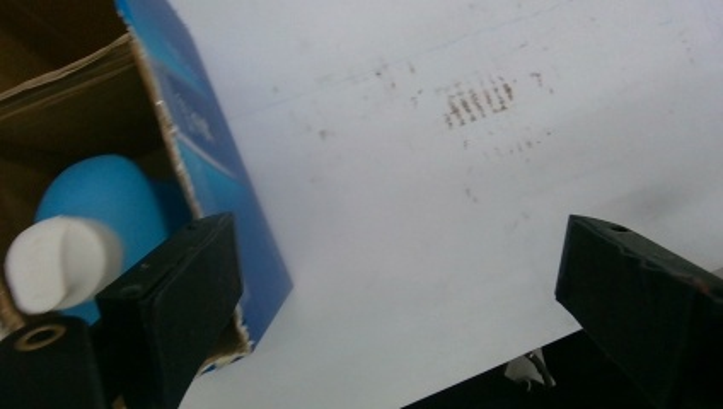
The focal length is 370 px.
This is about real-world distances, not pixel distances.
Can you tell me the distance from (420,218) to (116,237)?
0.246m

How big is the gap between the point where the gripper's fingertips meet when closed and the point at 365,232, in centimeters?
22.3

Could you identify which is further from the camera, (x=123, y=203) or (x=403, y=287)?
(x=403, y=287)

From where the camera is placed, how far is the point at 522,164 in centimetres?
35.0

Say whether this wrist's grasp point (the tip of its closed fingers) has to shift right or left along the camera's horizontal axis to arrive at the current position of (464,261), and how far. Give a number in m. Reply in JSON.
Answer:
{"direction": "right", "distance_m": 0.086}

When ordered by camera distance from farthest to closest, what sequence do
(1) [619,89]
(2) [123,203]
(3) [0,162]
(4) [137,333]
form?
(1) [619,89], (3) [0,162], (2) [123,203], (4) [137,333]

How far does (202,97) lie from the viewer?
25.9cm

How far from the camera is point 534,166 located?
351 mm

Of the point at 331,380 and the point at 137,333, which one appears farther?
the point at 331,380

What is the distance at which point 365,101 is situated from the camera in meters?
0.338

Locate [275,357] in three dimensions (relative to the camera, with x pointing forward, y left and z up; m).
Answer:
(0.328, 0.077, -0.135)

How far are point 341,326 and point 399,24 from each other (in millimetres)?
282

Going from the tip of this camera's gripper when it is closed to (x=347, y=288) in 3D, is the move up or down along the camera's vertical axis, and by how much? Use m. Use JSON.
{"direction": "down", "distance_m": 0.068}

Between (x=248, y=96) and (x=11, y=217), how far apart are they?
0.194 meters

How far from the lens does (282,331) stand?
1.078ft

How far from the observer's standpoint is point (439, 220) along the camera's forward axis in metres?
0.342

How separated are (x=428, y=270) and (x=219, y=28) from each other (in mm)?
289

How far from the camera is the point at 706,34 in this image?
1.216 feet

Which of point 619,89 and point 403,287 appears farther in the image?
point 619,89

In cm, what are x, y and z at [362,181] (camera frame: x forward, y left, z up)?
(33.6, 0.0, 2.1)

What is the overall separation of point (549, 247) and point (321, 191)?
222 mm

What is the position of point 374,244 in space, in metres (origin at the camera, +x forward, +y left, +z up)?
(0.336, -0.011, -0.036)

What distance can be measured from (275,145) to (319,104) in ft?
0.179

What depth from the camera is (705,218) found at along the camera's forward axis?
36.6 centimetres

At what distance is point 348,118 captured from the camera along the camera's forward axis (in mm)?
336

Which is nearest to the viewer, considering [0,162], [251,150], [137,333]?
[137,333]

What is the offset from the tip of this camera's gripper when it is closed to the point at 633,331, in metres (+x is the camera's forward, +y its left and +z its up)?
(-0.041, -0.044, -0.018)
